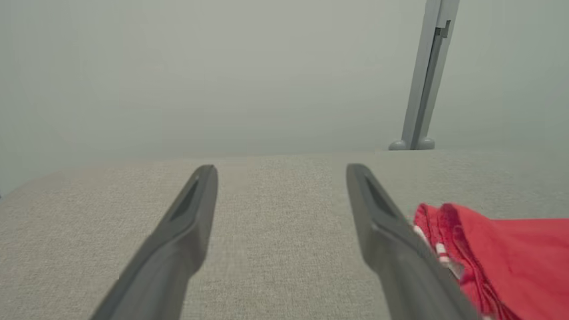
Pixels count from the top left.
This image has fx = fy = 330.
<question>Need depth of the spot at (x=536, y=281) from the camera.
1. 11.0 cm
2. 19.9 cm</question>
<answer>2.</answer>
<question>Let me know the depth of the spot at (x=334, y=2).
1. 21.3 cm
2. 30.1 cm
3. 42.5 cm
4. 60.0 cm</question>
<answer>4.</answer>
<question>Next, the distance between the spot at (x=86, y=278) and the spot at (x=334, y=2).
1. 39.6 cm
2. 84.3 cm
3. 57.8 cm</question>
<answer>3.</answer>
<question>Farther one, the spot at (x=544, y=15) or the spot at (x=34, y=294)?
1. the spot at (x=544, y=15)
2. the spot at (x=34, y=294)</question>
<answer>1.</answer>
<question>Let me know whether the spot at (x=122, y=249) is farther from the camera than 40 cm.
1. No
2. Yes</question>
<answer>1.</answer>
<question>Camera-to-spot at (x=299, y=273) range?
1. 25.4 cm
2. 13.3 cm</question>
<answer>1.</answer>
